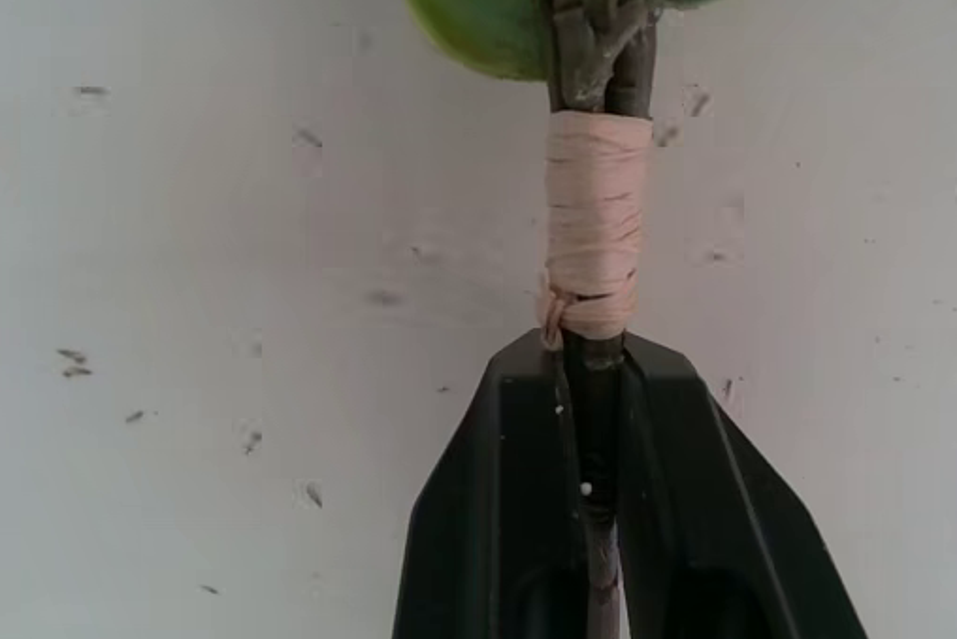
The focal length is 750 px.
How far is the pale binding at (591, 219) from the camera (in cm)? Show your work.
Physical size ≈ 2.5 cm
Edge pixels: (580, 333), (602, 114)
Apparent size = √((602 - 580)² + (333 - 114)²) = 220 px
Distance from the camera = focal length · physical size / apparent size = 750 · 2.5 / 220 = 8.5 cm
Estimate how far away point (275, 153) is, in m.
0.115
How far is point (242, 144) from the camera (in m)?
0.115
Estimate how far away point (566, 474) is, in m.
0.069
